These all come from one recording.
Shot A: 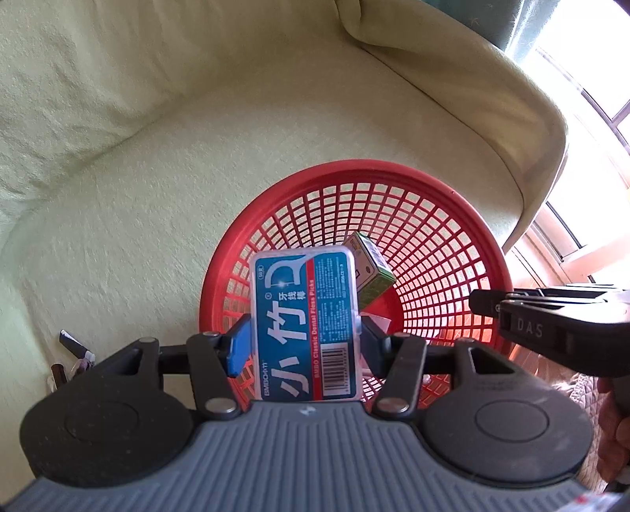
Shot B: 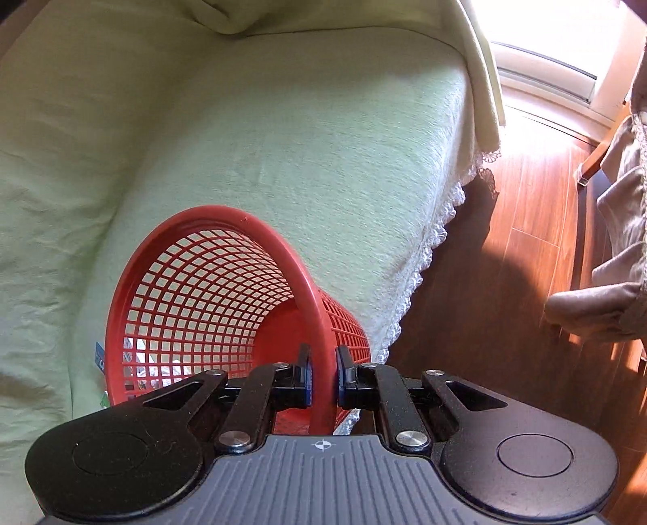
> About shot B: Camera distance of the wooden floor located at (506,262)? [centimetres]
64
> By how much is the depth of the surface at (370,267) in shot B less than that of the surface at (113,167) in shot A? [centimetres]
6
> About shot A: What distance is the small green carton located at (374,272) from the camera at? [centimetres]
25
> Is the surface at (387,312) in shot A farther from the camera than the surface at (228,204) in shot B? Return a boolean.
false
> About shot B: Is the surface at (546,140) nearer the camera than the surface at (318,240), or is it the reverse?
surface at (318,240)
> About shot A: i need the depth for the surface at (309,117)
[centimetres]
45
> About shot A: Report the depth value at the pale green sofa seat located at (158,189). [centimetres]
40
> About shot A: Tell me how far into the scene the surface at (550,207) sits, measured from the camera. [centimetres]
78
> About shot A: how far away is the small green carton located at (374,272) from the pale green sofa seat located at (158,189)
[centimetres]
34
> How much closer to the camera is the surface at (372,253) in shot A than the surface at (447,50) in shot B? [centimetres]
10
